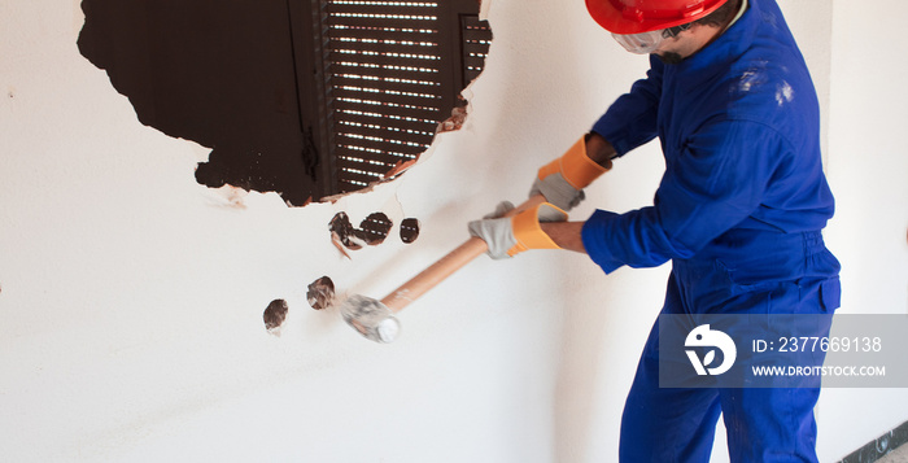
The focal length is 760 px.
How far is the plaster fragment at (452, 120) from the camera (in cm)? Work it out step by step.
Edges: (465, 103), (441, 133)
Physical size ≈ 8.0 cm
Apparent size = √((465 − 441)² + (133 − 103)²) = 38 px
Depth = focal length × physical size ÷ apparent size = 760 × 8.0 ÷ 38 = 160.0 cm
